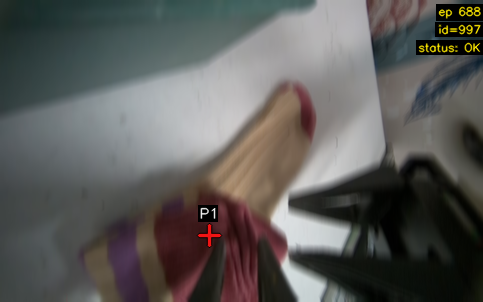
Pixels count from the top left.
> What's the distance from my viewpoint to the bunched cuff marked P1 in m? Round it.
0.09
